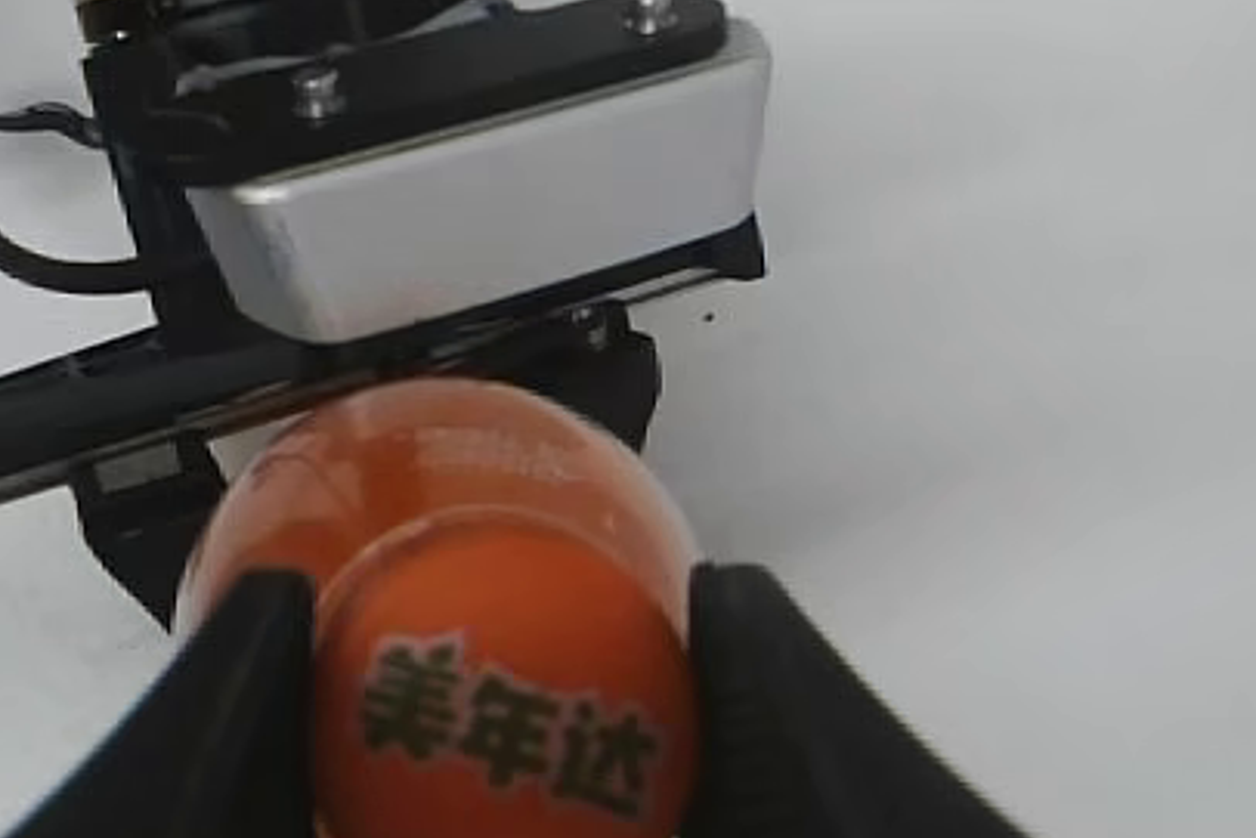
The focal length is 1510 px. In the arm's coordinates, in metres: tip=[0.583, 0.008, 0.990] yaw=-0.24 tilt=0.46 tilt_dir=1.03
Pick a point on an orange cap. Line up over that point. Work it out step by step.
Orange cap: at (499, 740)
Going straight down, the gripper lands at: (509, 697)
Error right in the image ≈ -0.003 m
Error up in the image ≈ 0.000 m
Image right, in the arm's axes = (cos(yaw), sin(yaw)) = (cos(-0.24), sin(-0.24)) = (0.971, -0.238)
Image up, in the arm's axes = (-sin(yaw), cos(yaw)) = (0.238, 0.971)
Move = error right * image right + error up * image up = -0.003 * (0.971, -0.238) + 0.000 * (0.238, 0.971) = (-0.003, 0.001) m
Goal = tip + move = (0.583, 0.008) + (-0.003, 0.001) = (0.580, 0.009) m
Distance to move = sqrt((-0.003)^2 + 0.001^2) = 0.003 m
Lined up before the move (within 0.02 m)? 0.003 < 0.02, so yes
